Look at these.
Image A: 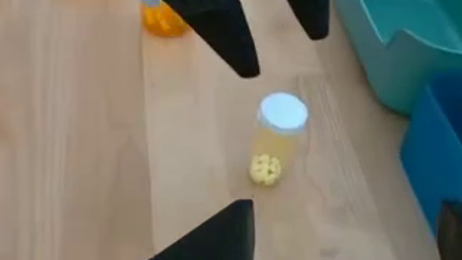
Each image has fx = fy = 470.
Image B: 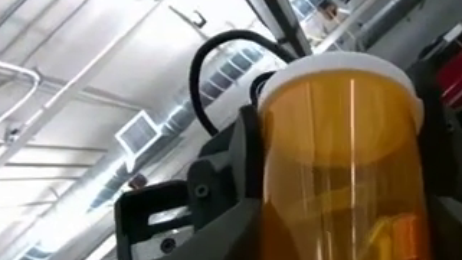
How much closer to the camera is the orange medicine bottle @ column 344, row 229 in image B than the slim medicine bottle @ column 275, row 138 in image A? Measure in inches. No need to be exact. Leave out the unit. 6
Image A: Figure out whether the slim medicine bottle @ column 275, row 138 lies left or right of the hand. left
